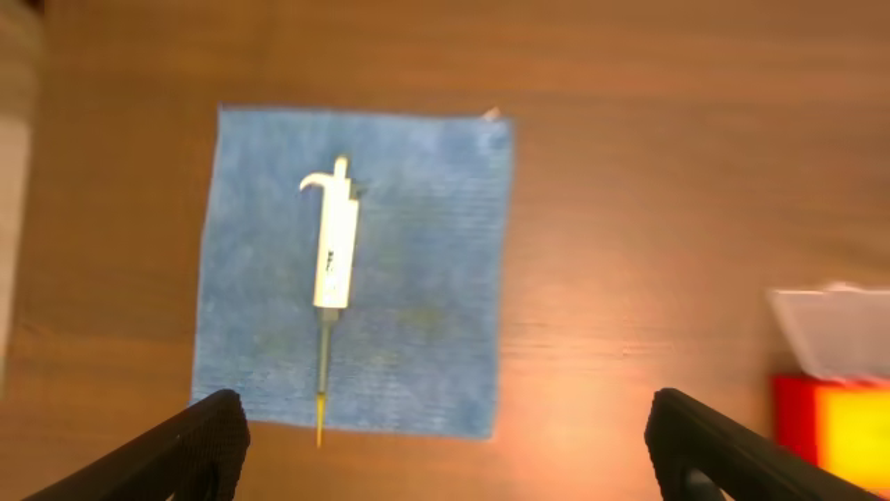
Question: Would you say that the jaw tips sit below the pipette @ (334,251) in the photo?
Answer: Yes

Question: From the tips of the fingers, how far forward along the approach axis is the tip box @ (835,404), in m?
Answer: 0.223 m

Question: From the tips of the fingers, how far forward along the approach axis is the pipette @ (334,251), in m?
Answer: 0.306 m

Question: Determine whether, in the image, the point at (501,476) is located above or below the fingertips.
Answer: Below

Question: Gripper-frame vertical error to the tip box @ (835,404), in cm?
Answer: Down 20.2 cm

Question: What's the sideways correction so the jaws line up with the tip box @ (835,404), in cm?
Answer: Right 31.5 cm

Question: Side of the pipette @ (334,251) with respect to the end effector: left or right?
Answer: Left

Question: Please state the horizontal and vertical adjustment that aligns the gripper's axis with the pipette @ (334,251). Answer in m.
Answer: Left 0.116 m, then down 0.117 m

